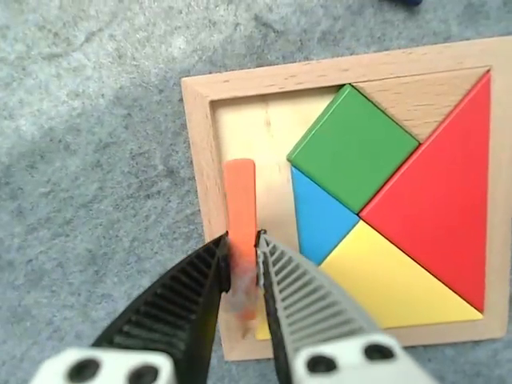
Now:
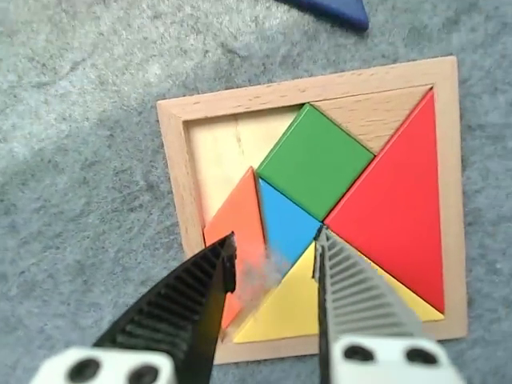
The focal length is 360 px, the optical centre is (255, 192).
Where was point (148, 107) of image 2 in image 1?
[170, 85]
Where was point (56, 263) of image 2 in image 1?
[66, 252]
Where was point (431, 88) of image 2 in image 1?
[488, 70]
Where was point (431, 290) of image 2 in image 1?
[471, 288]
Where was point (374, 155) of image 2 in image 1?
[419, 143]
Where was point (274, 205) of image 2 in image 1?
[306, 194]
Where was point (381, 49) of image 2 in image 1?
[432, 26]
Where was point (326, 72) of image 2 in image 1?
[369, 50]
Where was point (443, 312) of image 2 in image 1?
[482, 311]
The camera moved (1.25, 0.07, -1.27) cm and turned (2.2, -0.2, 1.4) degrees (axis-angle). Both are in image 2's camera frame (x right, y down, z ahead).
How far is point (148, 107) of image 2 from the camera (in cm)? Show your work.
In image 1: (170, 85)
Lens distortion: small
Without the rotation = (170, 85) rotated by (-2.2, 0.2, -1.4) degrees = (170, 102)
Parallax in x = 170 - 148 = 22 px
Pixels from centre = 170 - 255 = -85 px
Depth = (focal length * move right - pixels from centre * move ahead) / parallax = (360 * 1.25 - (-85) * (-1.27)) / 22 = (450 - 107.95) / 22 = 342.05 / 22 = 15.5 cm
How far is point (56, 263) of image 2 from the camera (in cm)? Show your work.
In image 1: (66, 252)
Lens distortion: small
Without the rotation = (66, 252) rotated by (-2.2, 0.2, -1.4) degrees = (68, 271)
Parallax in x = 68 - 56 = 12 px
Pixels from centre = 68 - 255 = -187 px
Depth = (focal length * move right - pixels from centre * move ahead) / parallax = (360 * 1.25 - (-187) * (-1.27)) / 12 = (450 - 237.49) / 12 = 212.51 / 12 = 17.7 cm
